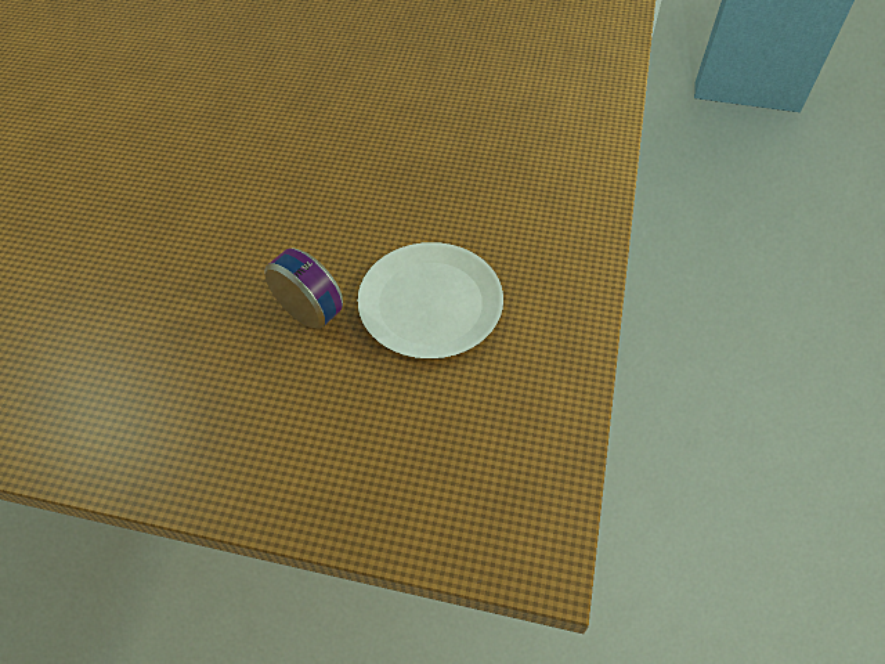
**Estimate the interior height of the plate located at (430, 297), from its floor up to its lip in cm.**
1

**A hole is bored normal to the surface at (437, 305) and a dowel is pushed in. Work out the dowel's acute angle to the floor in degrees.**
90

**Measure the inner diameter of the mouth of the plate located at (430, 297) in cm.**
15

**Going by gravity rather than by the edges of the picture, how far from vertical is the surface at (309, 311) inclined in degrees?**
1

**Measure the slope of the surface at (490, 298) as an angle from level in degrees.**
24

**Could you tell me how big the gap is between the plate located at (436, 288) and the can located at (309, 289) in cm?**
2

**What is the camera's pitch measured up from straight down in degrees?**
35

